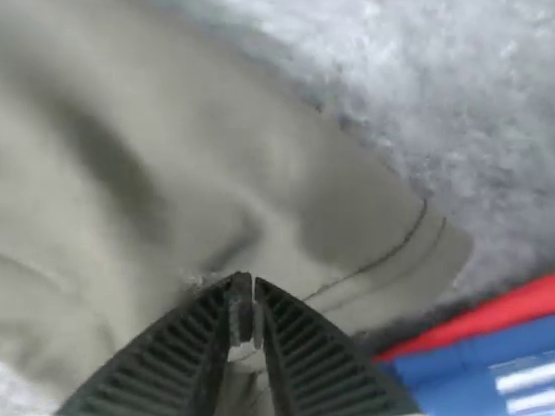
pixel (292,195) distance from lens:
5 in
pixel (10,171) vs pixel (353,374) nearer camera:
pixel (353,374)
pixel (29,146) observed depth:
5 in
